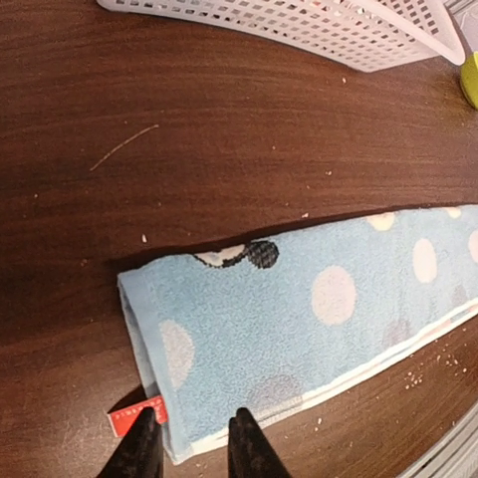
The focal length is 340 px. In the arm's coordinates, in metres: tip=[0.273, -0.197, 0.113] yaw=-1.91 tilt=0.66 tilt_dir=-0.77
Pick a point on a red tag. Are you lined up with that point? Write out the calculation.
Red tag: at (121, 418)
Going straight down, the gripper lands at: (142, 365)
Gap right in the picture ≈ -0.012 m
Gap up in the picture ≈ -0.035 m
Picture right, in the arm's axes = (cos(yaw), sin(yaw)) = (cos(-1.91), sin(-1.91)) = (-0.333, -0.943)
Picture up, in the arm's axes = (-sin(yaw), cos(yaw)) = (0.943, -0.333)
Move = gap right × picture right + gap up × picture up = -0.012 × (-0.333, -0.943) + (-0.035) × (0.943, -0.333) = (-0.029, 0.023) m
Goal = tip + move = (0.273, -0.197) + (-0.029, 0.023) = (0.244, -0.174) m
Distance to move = √((-0.029)² + 0.023²) = 0.037 m
Lined up (within 0.02 m)? 0.037 ≥ 0.02, so no
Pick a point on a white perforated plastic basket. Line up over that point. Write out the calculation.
White perforated plastic basket: at (369, 35)
Going straight down, the gripper lands at: (142, 365)
Gap right in the picture ≈ 0.157 m
Gap up in the picture ≈ 0.242 m
Picture right, in the arm's axes = (cos(yaw), sin(yaw)) = (cos(-1.91), sin(-1.91)) = (-0.333, -0.943)
Picture up, in the arm's axes = (-sin(yaw), cos(yaw)) = (0.943, -0.333)
Move = gap right × picture right + gap up × picture up = 0.157 × (-0.333, -0.943) + 0.242 × (0.943, -0.333) = (0.176, -0.229) m
Goal = tip + move = (0.273, -0.197) + (0.176, -0.229) = (0.449, -0.426) m
Distance to move = √(0.176² + (-0.229)²) = 0.289 m
Lined up already (within 0.02 m)? 0.289 ≥ 0.02, so no
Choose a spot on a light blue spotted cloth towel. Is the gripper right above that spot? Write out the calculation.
Light blue spotted cloth towel: at (273, 324)
Going straight down, the gripper lands at: (142, 365)
Gap right in the picture ≈ 0.086 m
Gap up in the picture ≈ 0.023 m
Picture right, in the arm's axes = (cos(yaw), sin(yaw)) = (cos(-1.91), sin(-1.91)) = (-0.333, -0.943)
Picture up, in the arm's axes = (-sin(yaw), cos(yaw)) = (0.943, -0.333)
Move = gap right × picture right + gap up × picture up = 0.086 × (-0.333, -0.943) + 0.023 × (0.943, -0.333) = (-0.007, -0.089) m
Goal = tip + move = (0.273, -0.197) + (-0.007, -0.089) = (0.266, -0.286) m
Distance to move = √((-0.007)² + (-0.089)²) = 0.089 m
Lined up (within 0.02 m)? 0.089 ≥ 0.02, so no
